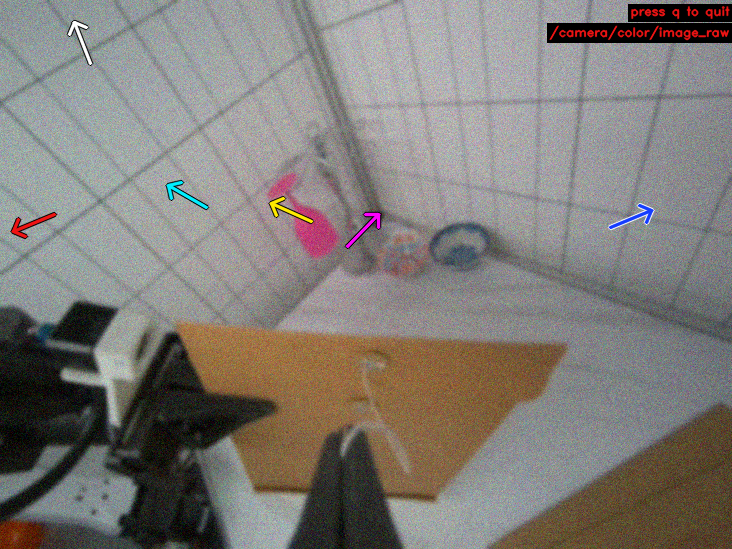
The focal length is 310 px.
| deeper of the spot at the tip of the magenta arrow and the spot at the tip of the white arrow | the spot at the tip of the magenta arrow |
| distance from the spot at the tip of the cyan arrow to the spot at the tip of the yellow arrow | 9 in |
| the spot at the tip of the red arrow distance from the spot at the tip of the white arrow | 13 in |
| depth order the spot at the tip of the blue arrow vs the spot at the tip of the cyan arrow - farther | the spot at the tip of the cyan arrow |
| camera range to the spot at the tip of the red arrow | 18 in |
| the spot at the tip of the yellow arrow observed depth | 30 in |
